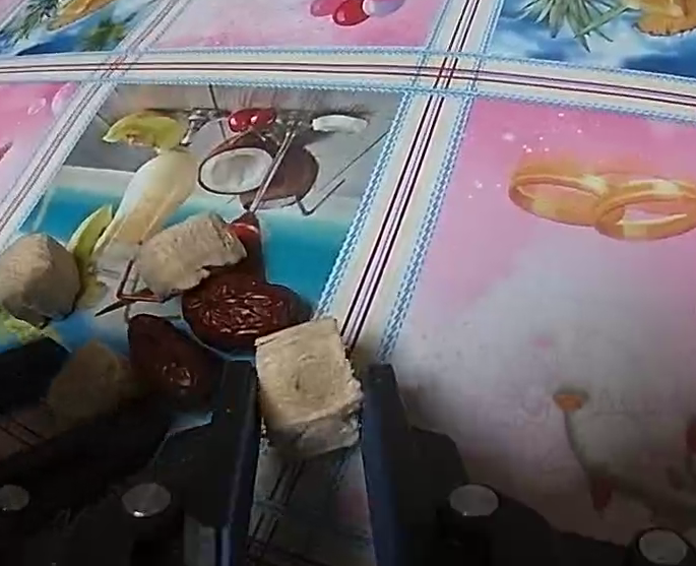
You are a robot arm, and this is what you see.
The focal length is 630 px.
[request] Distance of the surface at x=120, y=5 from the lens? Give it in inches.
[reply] about 11.0 inches
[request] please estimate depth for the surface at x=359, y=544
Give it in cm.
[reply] about 12.2 centimetres
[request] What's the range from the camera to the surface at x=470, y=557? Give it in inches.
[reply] about 3.0 inches
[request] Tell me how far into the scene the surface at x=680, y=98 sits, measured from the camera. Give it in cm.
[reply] about 16.4 centimetres
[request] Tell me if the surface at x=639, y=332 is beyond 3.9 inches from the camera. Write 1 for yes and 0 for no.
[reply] 1
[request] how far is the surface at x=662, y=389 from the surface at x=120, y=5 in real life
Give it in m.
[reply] about 0.291 metres
